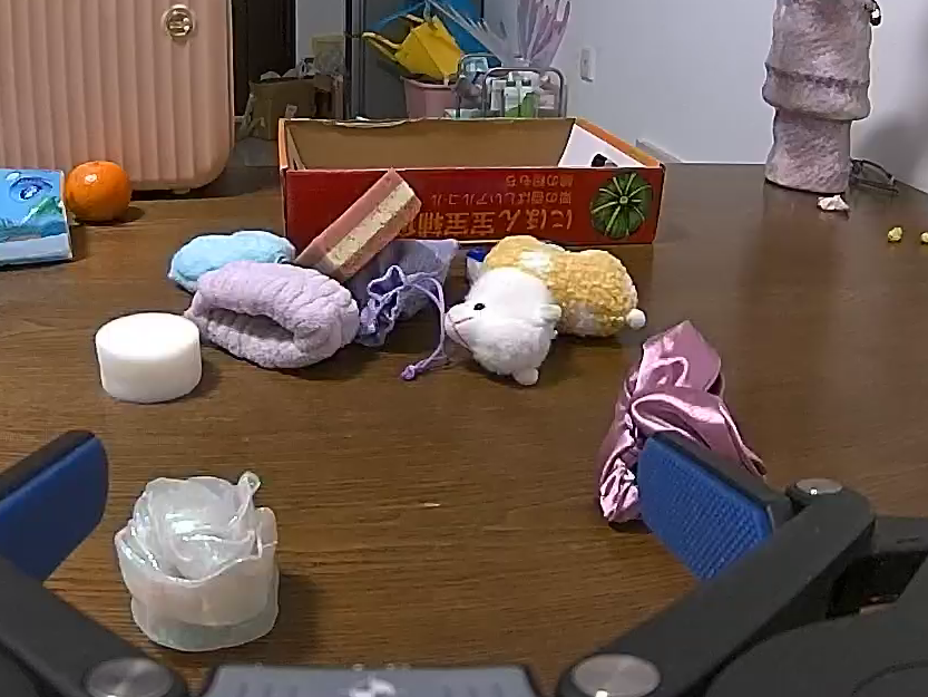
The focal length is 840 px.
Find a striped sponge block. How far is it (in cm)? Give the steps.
Location: (362, 233)
Endpoints: (320, 271), (411, 188)
Size in pixels = sqrt((411 - 320)^2 + (271 - 188)^2) = 123 px
Physical size ≈ 7.8 cm
Distance from the camera = focal length * physical size / size in pixels = 840 * 7.8 / 123 = 53.3 cm
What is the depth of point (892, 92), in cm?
99.4
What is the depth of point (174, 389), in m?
0.449
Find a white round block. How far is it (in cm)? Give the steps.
Location: (148, 359)
Endpoints: (97, 363), (201, 353)
Size in pixels = sqrt((201 - 97)^2 + (363 - 353)^2) = 104 px
Physical size ≈ 5.9 cm
Distance from the camera = focal length * physical size / size in pixels = 840 * 5.9 / 104 = 47.7 cm
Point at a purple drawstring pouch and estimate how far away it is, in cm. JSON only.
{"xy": [404, 291], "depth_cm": 50.4}
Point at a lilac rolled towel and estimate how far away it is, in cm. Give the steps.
Location: (271, 312)
Endpoints: (269, 368), (278, 263)
Size in pixels = sqrt((278 - 269)^2 + (368 - 263)^2) = 105 px
Physical size ≈ 6.2 cm
Distance from the camera = focal length * physical size / size in pixels = 840 * 6.2 / 105 = 49.6 cm
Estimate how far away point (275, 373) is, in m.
0.485
